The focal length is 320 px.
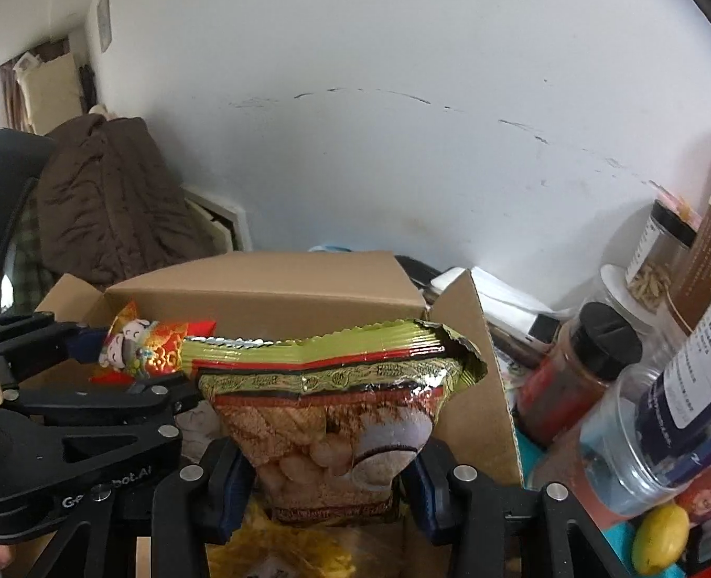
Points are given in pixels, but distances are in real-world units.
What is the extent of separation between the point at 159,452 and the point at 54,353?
95 millimetres

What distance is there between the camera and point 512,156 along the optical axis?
27.2 centimetres

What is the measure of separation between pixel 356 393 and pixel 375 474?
0.090 feet

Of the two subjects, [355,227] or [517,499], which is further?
[355,227]

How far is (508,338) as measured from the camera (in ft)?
0.907

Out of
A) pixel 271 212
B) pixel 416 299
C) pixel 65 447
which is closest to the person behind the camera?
pixel 65 447

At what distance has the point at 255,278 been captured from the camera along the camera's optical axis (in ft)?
0.751

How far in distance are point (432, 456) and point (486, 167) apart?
0.299 meters

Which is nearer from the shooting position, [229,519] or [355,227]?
[229,519]

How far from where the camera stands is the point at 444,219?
365 millimetres

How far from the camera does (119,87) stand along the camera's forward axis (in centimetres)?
106.1

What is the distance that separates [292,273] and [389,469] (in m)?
0.195

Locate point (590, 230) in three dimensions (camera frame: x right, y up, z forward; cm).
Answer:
(22.3, 6.2, 24.3)

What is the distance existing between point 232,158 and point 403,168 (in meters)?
0.437

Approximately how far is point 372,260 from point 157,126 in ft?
3.440

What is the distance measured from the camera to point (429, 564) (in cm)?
9.9

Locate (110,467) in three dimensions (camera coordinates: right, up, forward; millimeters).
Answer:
(-64, -46, 57)

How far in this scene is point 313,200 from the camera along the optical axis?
1.696 feet

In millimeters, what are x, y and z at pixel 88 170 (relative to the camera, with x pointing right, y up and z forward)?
(-520, 260, 449)

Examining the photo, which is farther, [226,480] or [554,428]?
[554,428]

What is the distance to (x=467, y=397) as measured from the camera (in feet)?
0.392

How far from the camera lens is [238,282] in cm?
21.3

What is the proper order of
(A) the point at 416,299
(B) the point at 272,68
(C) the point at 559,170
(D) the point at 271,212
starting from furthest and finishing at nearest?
1. (D) the point at 271,212
2. (B) the point at 272,68
3. (C) the point at 559,170
4. (A) the point at 416,299
